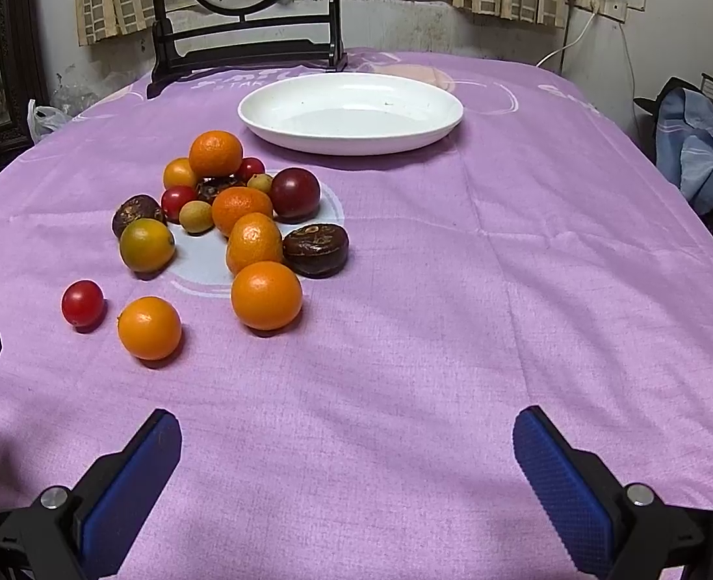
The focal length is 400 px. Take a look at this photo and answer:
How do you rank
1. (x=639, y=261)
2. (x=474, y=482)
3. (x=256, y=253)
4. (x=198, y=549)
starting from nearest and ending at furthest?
(x=198, y=549), (x=474, y=482), (x=256, y=253), (x=639, y=261)

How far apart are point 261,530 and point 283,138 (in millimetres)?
315

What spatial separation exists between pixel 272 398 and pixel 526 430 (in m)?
0.121

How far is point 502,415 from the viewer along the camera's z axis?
17.3 centimetres

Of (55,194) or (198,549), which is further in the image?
(55,194)

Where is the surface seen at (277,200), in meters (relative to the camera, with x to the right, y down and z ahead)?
(-0.057, -0.065, 0.281)

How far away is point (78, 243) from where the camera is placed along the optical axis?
11.17 inches

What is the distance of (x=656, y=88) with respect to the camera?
0.982 m

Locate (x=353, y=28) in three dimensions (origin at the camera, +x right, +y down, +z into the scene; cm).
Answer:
(-0.5, -83.4, 108.3)

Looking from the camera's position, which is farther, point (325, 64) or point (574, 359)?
point (325, 64)

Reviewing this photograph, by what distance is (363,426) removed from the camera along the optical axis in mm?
171

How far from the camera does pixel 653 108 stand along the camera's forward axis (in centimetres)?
91.9

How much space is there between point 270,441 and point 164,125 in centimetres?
47.7

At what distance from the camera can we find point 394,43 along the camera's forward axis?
1106 millimetres

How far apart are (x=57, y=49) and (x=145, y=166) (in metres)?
1.523

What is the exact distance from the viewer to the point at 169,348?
0.194 m

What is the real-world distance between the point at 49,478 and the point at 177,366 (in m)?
0.097

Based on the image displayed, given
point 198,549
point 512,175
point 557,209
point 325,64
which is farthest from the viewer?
point 325,64

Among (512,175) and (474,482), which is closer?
(474,482)

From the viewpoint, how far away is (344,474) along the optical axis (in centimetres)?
15.2

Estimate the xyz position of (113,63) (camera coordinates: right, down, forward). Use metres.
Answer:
(-0.937, -0.888, 1.157)

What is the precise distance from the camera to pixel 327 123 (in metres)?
0.430

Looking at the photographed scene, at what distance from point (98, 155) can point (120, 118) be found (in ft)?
0.444
